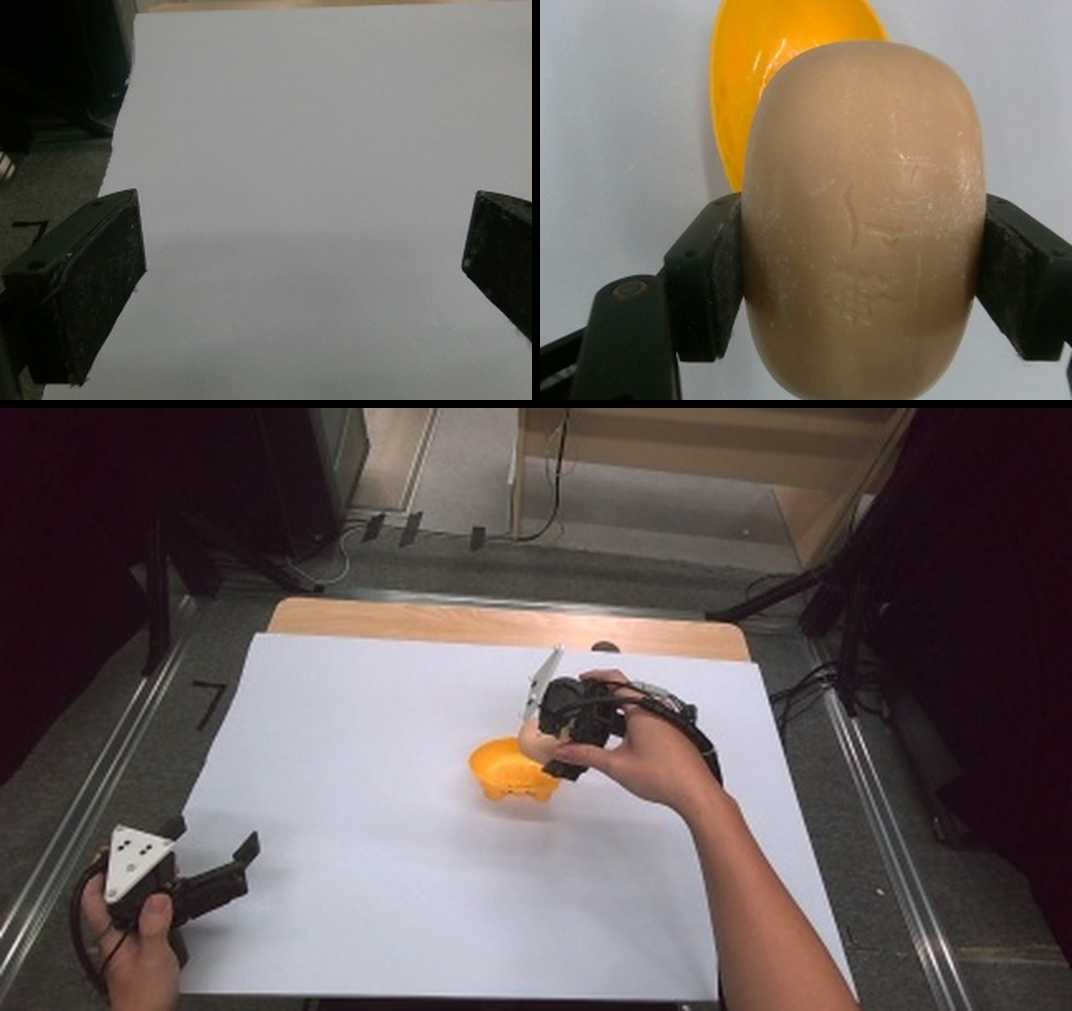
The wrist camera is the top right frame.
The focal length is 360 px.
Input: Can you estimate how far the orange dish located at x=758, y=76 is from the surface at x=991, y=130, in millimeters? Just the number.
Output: 137
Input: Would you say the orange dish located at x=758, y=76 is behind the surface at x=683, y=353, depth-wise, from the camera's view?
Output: yes
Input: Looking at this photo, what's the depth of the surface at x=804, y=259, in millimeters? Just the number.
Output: 73
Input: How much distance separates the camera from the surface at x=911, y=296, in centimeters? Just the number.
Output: 7.3
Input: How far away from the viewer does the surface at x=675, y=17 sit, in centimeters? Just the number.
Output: 18.5
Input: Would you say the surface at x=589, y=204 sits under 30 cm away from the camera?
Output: yes
